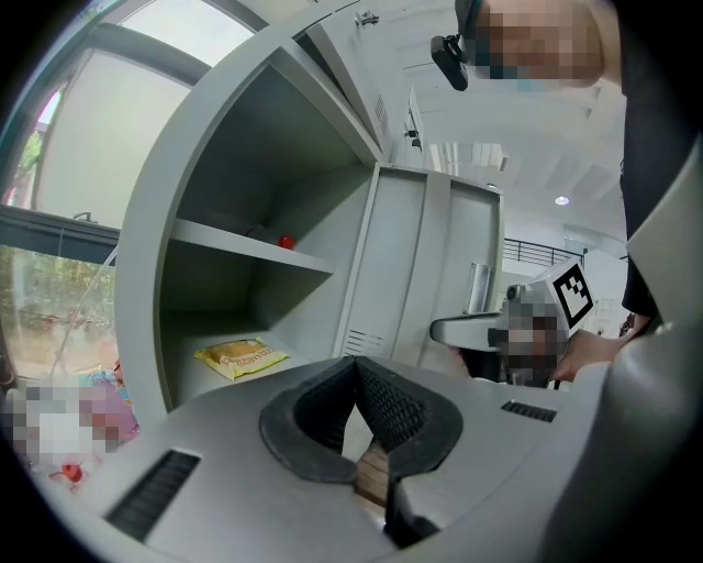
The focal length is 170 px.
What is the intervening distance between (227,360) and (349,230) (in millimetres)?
310

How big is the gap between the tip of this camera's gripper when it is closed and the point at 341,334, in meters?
0.176

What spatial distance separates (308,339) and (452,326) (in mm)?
285

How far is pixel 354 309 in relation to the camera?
293mm

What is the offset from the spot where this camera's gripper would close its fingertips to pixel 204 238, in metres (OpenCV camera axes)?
(-0.161, -0.097, 0.027)

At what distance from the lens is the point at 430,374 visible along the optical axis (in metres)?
0.072

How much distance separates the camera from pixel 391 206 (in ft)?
0.936

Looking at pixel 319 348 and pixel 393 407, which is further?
pixel 319 348

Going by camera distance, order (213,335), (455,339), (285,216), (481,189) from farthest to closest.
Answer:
(285,216)
(213,335)
(481,189)
(455,339)

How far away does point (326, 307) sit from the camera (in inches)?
12.89

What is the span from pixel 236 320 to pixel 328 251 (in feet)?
1.209

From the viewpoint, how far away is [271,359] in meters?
0.270

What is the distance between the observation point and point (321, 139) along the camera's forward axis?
0.254 meters

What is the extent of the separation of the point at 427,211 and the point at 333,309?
0.249 metres

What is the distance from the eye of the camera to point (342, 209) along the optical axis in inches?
13.13

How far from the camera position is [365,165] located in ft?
0.962

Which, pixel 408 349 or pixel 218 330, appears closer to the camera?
pixel 408 349

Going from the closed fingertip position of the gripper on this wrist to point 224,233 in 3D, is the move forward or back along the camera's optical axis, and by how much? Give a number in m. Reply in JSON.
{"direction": "forward", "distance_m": 0.043}

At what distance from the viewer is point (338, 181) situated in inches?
13.67

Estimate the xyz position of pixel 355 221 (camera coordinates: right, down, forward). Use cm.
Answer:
(0.6, -11.4, 31.4)

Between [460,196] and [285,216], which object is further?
[285,216]

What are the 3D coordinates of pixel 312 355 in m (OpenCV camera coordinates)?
(-0.085, 0.163, 0.332)

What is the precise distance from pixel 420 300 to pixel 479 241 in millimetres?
160

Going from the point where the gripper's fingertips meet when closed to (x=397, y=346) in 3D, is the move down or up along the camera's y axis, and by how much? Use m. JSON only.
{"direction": "down", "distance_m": 0.059}

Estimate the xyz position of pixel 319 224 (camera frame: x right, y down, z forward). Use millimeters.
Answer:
(-75, -125, 364)

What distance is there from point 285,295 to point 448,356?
14.89 inches

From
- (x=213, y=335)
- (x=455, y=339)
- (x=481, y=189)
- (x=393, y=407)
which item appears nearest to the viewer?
(x=393, y=407)
